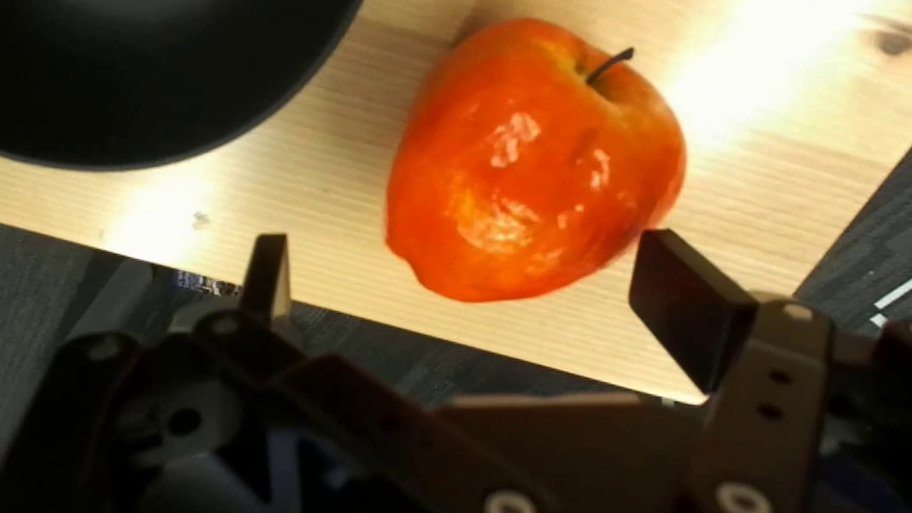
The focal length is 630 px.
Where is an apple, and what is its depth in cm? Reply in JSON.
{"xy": [536, 168], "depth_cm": 15.3}
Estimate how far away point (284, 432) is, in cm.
9.4
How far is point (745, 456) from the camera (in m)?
0.073
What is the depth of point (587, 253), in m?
0.161
